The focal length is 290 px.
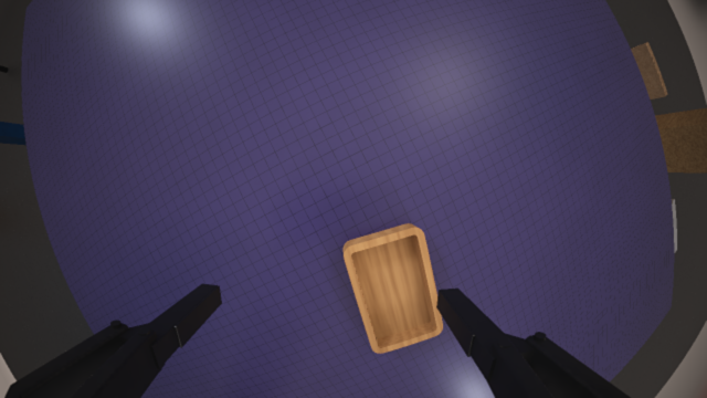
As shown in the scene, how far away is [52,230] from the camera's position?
211 millimetres

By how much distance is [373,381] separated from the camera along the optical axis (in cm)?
24.6

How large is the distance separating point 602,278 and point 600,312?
5.4 cm

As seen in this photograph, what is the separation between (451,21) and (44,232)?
229.8cm

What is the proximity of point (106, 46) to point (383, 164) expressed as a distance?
1.095ft

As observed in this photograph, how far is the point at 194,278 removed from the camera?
228 mm

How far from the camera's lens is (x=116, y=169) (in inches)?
8.47

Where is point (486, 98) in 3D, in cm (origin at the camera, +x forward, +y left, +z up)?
(23.4, -12.3, 9.2)

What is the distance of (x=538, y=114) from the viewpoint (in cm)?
23.8

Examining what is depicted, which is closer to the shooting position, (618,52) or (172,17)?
(172,17)

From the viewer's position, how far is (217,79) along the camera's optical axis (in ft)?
0.712

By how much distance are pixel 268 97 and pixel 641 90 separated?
0.506 m

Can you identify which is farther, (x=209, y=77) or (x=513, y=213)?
(x=513, y=213)

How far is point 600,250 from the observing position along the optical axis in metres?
0.256

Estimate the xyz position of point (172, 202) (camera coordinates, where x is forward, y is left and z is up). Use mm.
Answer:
(222, 162, -3)

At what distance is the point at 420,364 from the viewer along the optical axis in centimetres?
24.8

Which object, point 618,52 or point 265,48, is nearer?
point 265,48
